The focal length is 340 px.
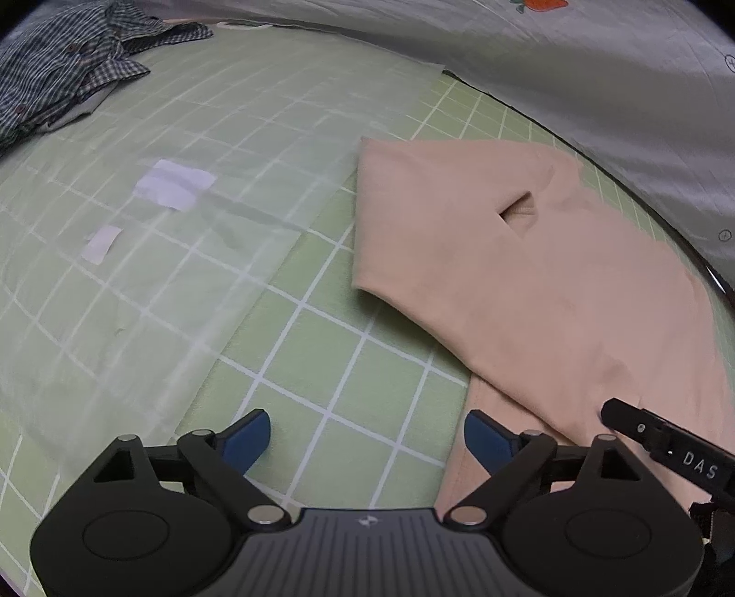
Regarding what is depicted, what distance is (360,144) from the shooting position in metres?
0.247

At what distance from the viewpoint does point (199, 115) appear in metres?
0.230

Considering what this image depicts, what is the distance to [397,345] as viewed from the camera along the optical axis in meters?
0.186

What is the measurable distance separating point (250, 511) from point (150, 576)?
0.087ft

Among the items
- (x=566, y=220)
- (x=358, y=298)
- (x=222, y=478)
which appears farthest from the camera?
(x=566, y=220)

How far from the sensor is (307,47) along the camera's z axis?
320 millimetres

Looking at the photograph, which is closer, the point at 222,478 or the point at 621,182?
the point at 222,478

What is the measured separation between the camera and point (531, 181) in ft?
0.945

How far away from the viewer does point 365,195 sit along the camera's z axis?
8.36 inches

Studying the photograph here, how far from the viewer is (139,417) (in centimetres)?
14.0

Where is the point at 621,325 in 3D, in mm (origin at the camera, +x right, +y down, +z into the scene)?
(224, -8, 241)

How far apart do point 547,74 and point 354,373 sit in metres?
0.444

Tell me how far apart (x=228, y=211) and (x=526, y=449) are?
205mm

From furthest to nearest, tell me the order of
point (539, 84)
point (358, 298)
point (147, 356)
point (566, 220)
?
point (539, 84), point (566, 220), point (358, 298), point (147, 356)

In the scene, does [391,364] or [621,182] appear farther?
[621,182]

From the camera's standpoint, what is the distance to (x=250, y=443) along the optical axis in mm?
119

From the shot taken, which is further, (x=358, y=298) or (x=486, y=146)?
(x=486, y=146)

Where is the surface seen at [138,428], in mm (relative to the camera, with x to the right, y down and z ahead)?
(-112, 46, 137)

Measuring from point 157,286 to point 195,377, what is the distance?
0.060 meters

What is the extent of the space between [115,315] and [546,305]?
0.280 metres

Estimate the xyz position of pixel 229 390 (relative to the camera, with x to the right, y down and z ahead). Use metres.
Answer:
(-0.067, 0.027, 0.157)

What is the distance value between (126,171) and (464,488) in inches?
12.30

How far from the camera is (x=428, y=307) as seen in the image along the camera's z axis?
186mm
